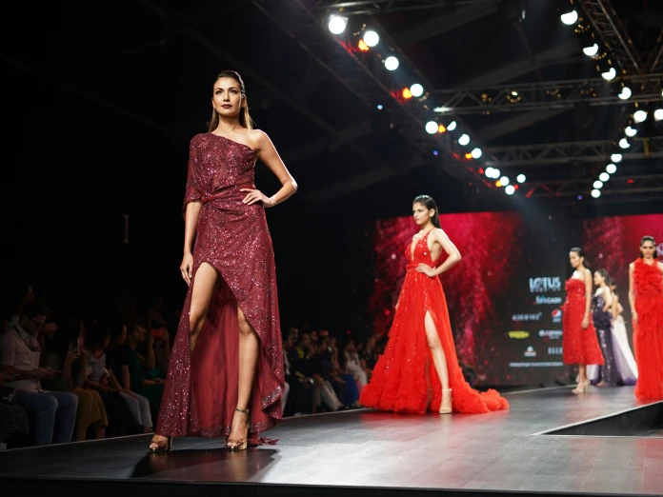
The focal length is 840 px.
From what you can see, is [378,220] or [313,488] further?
[378,220]

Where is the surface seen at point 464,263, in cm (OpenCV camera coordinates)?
(227, 25, 1429)

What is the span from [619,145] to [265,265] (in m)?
8.92

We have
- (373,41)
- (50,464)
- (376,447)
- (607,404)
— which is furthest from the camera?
(373,41)

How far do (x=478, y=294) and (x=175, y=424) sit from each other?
38.3 feet

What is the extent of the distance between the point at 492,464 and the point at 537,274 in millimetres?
11819

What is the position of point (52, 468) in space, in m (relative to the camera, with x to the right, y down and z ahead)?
(-0.87, 0.69, 2.62)

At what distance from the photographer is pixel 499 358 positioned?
553 inches

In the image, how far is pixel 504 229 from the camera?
14.2 meters

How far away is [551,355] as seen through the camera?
45.4ft

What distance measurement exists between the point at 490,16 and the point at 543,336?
20.0ft

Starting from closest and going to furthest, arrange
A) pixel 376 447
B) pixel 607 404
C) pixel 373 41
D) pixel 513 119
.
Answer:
1. pixel 376 447
2. pixel 607 404
3. pixel 373 41
4. pixel 513 119

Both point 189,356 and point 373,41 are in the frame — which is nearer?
point 189,356

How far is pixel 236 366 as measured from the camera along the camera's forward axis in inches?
129

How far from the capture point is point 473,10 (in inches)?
370

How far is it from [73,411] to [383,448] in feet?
9.26

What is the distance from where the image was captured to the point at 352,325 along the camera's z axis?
14.6 meters

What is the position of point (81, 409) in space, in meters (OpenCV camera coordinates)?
(-1.63, 1.05, 5.48)

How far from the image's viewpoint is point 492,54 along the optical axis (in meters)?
10.5

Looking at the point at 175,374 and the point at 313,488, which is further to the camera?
the point at 175,374

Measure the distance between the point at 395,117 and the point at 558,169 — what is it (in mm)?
4391

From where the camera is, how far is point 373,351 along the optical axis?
12.3m

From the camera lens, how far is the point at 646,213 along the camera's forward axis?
13.9 m
